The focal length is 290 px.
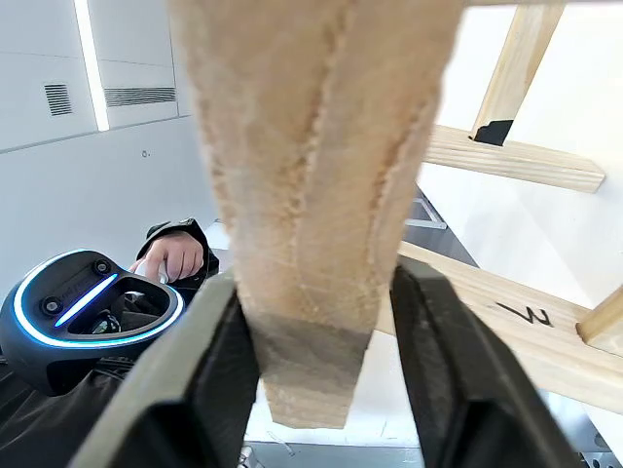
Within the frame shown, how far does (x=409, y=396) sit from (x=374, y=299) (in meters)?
0.024

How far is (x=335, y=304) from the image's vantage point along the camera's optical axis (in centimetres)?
6.7

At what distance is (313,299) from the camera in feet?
0.217

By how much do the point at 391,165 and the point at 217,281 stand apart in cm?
4.8

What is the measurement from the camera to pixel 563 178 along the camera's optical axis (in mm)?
228

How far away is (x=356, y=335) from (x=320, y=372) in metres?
0.022

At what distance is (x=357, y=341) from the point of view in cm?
7.3

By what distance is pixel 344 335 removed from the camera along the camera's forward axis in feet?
0.237

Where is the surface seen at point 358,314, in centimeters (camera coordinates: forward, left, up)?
(6.8, -0.8, -1.5)

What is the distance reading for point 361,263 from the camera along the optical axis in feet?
0.201

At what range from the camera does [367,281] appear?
6.3 centimetres

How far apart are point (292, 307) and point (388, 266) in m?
0.023

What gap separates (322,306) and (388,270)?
0.056 ft

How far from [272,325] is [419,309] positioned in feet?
0.111

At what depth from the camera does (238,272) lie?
2.45 inches

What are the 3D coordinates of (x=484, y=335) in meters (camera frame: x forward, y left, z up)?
(0.061, -0.033, -0.018)

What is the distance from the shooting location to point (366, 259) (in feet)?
0.200

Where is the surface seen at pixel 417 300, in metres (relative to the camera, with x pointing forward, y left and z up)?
(0.067, -0.021, -0.012)
